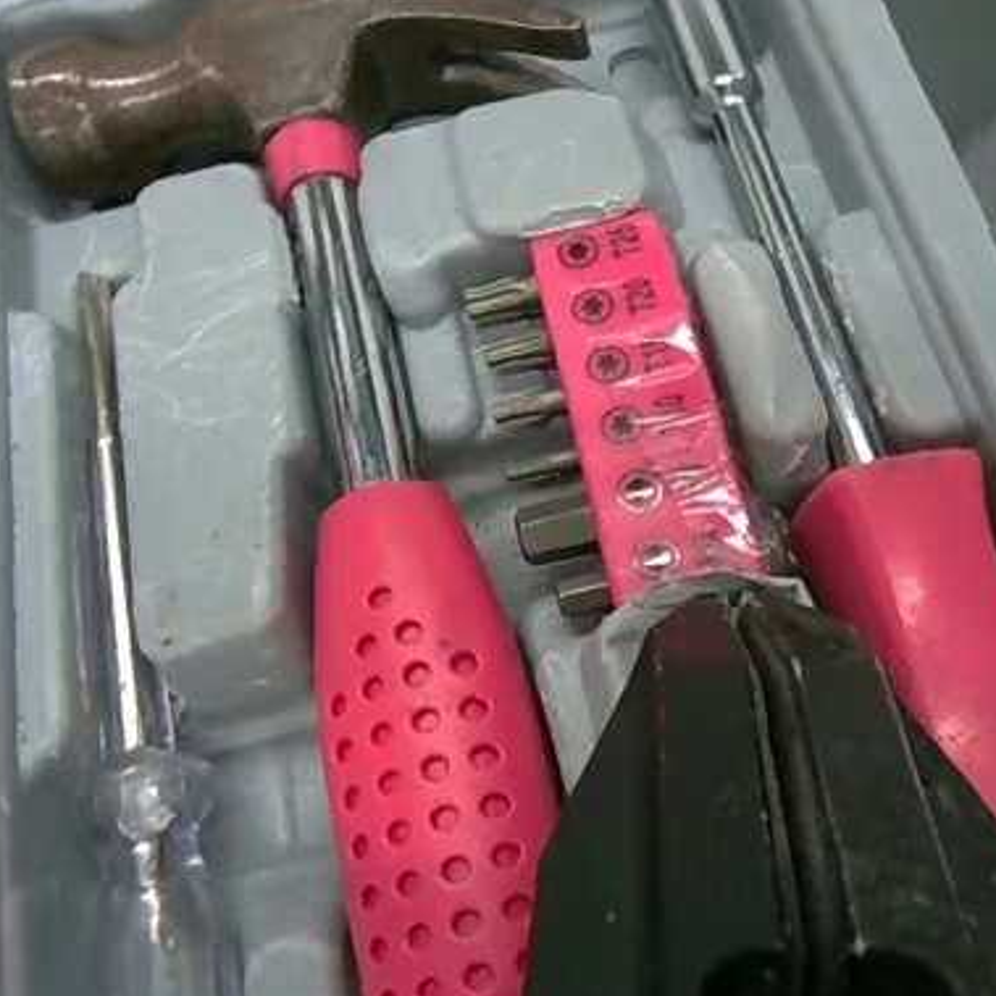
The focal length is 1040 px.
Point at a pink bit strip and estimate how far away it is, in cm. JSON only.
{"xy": [605, 382], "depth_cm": 11.1}
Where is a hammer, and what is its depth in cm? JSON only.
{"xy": [356, 419], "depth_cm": 11.4}
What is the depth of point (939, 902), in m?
0.060
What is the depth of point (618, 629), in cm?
10.1
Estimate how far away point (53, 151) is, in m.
0.128
